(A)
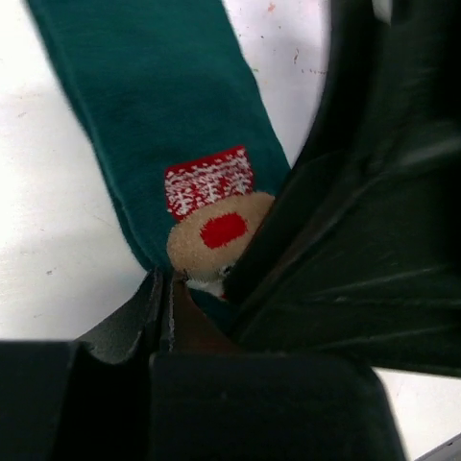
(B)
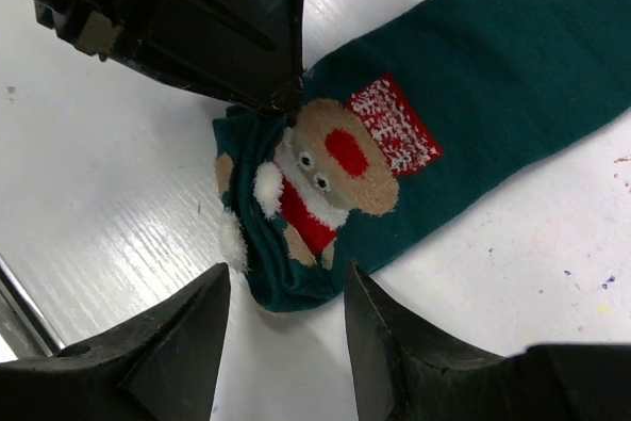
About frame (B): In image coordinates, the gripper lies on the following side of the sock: left.
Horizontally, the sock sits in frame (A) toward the left.
